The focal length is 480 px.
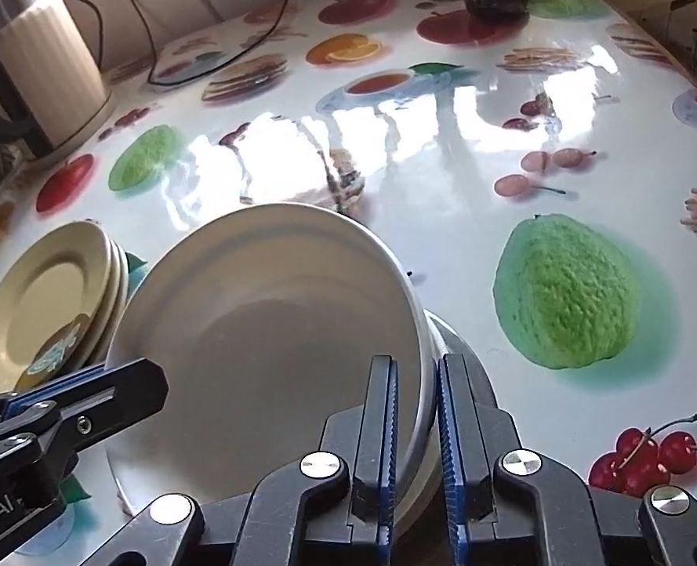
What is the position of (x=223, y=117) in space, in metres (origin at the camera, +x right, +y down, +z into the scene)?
(-0.117, -0.147, 0.412)

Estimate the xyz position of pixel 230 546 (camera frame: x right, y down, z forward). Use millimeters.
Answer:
(-20, 43, 68)

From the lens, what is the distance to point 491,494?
75mm

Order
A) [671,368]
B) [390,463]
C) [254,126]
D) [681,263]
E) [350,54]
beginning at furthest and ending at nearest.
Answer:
1. [350,54]
2. [254,126]
3. [681,263]
4. [671,368]
5. [390,463]

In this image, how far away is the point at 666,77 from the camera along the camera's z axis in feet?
0.92

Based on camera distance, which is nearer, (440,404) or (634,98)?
(440,404)

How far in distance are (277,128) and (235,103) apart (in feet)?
0.27

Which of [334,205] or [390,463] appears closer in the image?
[390,463]

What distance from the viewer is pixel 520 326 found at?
0.707ft

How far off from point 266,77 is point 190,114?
8.5cm

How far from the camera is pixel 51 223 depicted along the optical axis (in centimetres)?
40.7

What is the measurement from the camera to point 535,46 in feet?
1.15

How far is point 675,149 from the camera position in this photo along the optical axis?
24.1 cm

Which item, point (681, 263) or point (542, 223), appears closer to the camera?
point (681, 263)

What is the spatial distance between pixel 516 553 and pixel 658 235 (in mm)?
213

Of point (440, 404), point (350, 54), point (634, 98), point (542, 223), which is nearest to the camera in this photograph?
point (440, 404)

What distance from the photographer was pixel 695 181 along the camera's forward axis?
22.4 centimetres

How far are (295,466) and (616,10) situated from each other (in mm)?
492

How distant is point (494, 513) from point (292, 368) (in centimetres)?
10.5

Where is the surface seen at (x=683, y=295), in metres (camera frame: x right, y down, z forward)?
(0.160, 0.009, 0.192)

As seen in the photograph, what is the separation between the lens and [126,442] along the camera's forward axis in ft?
0.47

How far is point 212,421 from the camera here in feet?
0.55

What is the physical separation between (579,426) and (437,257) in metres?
0.12
